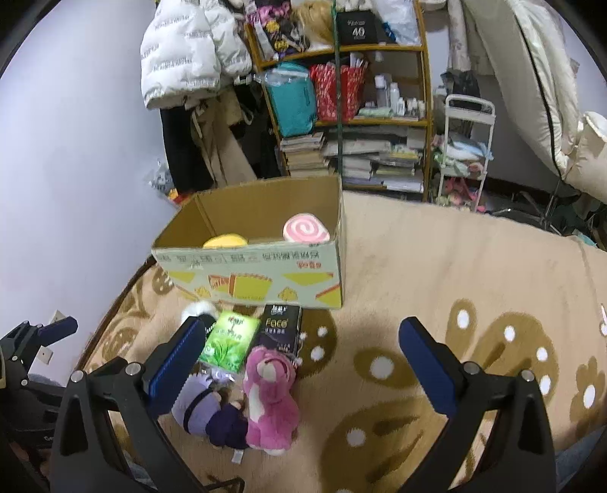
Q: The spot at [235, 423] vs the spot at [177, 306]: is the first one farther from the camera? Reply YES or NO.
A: NO.
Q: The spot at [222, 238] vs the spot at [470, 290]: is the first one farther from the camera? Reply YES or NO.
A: YES.
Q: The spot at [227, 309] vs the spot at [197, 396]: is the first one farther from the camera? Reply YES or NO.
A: YES.
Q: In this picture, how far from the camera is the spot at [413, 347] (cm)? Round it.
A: 9
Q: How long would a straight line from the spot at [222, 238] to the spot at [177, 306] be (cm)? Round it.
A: 14
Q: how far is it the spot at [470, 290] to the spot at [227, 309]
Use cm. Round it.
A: 34
